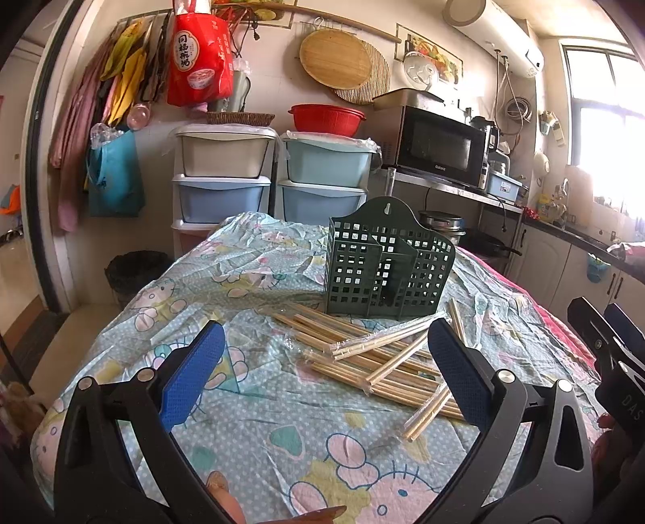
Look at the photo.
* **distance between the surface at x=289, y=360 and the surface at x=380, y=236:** 223 mm
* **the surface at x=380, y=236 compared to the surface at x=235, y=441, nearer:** The surface at x=235, y=441
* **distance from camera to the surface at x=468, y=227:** 1597 mm
